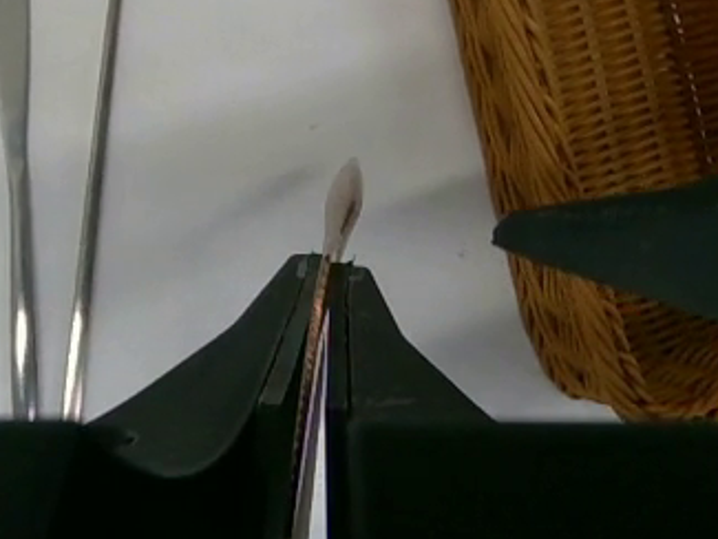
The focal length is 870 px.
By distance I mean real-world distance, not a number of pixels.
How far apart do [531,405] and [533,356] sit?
2.2cm

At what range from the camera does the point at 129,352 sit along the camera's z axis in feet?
1.051

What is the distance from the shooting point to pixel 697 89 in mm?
407

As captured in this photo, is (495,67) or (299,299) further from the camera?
(495,67)

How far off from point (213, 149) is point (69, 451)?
0.297m

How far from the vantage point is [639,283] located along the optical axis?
0.216 metres

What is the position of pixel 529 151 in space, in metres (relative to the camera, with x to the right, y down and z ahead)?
(0.063, -0.044, 0.321)

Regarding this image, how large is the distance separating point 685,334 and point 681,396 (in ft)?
0.203

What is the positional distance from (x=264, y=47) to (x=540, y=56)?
107 millimetres

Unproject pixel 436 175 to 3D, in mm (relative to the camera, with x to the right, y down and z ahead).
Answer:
(33, -41, 370)

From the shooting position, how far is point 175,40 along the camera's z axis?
32.1 centimetres

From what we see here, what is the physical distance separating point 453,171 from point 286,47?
0.296 ft

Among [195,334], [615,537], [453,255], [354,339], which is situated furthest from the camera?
[453,255]

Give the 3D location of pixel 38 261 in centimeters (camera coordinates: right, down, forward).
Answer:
(-11.3, -0.3, 30.6)

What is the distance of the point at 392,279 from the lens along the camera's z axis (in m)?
0.363

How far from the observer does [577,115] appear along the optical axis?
39.1 cm

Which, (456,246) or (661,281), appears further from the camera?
(456,246)

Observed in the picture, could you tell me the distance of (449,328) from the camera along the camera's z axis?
37.5 centimetres

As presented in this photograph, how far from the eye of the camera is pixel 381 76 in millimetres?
357

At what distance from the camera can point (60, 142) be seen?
0.307 metres

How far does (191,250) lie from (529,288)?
0.475 feet

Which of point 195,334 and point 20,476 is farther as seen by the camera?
point 195,334

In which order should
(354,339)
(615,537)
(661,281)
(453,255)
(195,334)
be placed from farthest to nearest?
(453,255) > (195,334) > (661,281) > (354,339) > (615,537)
